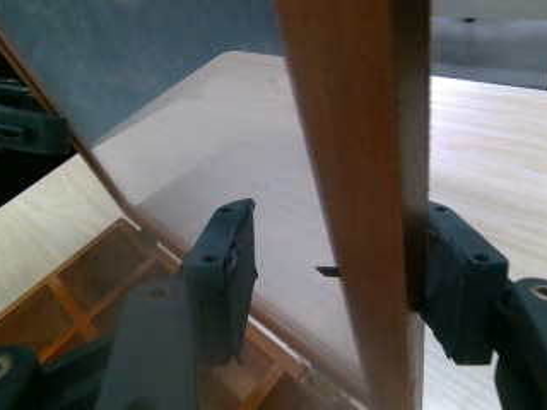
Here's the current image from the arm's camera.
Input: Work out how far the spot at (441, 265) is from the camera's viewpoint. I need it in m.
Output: It's about 0.080 m away.
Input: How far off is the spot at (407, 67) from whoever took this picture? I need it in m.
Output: About 0.045 m.
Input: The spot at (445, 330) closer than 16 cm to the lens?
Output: Yes.
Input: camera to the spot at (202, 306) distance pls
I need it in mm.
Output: Estimated at 74 mm.
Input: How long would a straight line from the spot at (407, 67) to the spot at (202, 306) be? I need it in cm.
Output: roughly 5.6 cm
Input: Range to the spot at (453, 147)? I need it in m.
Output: Roughly 0.322 m from the viewpoint.
